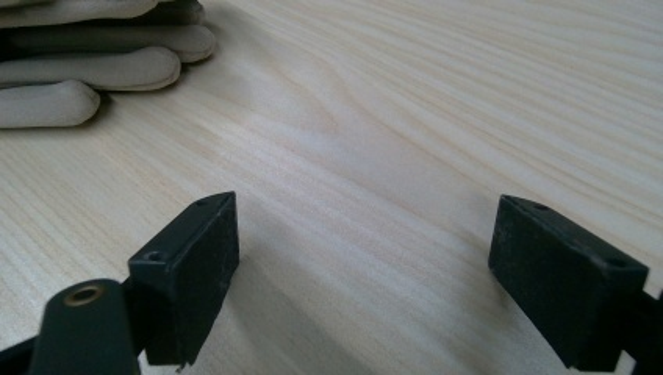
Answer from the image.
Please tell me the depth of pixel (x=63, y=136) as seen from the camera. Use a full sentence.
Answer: Relative to the camera, pixel (x=63, y=136) sits at a depth of 0.129 m.
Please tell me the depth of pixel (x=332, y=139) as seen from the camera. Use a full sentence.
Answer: Measured from the camera, pixel (x=332, y=139) is 0.128 m away.
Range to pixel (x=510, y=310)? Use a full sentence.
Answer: Pixel (x=510, y=310) sits 0.099 m from the camera.
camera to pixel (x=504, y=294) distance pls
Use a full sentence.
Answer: In this image, the depth of pixel (x=504, y=294) is roughly 0.101 m.
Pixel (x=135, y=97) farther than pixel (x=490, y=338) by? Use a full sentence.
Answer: The distance from the camera to pixel (x=135, y=97) exceeds that to pixel (x=490, y=338) by 0.043 m.
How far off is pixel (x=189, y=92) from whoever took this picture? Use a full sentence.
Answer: The distance between the lens and pixel (x=189, y=92) is 0.140 m.
